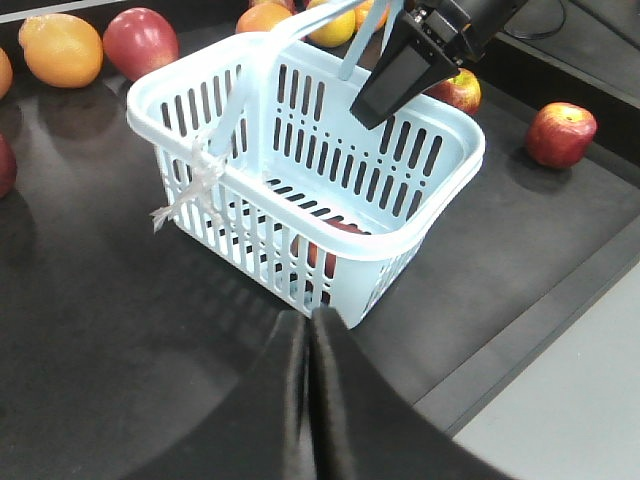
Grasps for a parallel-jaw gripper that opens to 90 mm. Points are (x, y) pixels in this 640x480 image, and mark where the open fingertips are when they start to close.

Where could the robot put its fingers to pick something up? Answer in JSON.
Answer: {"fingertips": [[522, 122], [596, 150]]}

